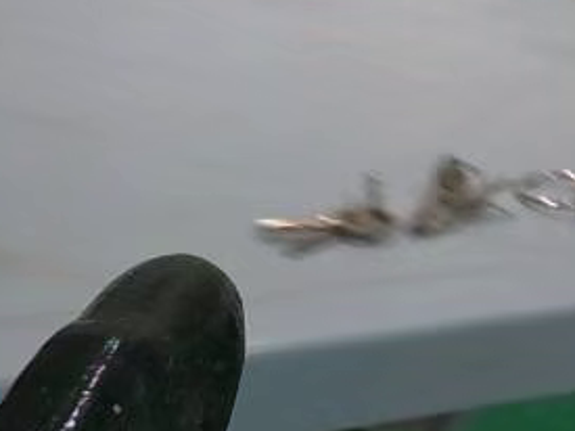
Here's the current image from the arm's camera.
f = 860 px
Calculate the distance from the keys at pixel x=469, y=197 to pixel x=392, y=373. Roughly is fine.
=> I get 0.12 meters.
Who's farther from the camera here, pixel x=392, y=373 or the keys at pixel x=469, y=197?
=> The keys at pixel x=469, y=197, I'd say.
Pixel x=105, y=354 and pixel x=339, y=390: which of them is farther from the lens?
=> pixel x=339, y=390
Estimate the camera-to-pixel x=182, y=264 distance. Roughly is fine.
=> Roughly 0.10 meters from the viewpoint.
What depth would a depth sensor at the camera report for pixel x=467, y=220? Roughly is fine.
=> 0.39 meters or so.
